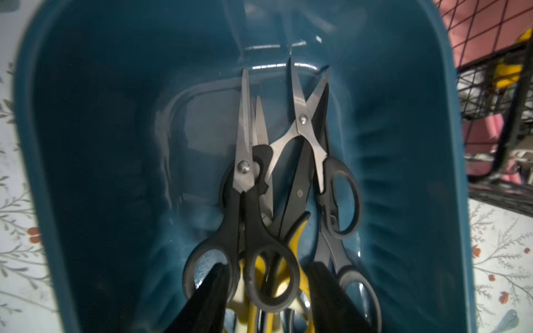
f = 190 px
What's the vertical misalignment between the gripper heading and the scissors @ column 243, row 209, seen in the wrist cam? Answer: up 1.6 centimeters
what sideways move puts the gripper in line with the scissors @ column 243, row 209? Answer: left 1.4 centimeters
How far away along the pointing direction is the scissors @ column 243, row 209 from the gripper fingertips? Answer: 2.6 centimeters
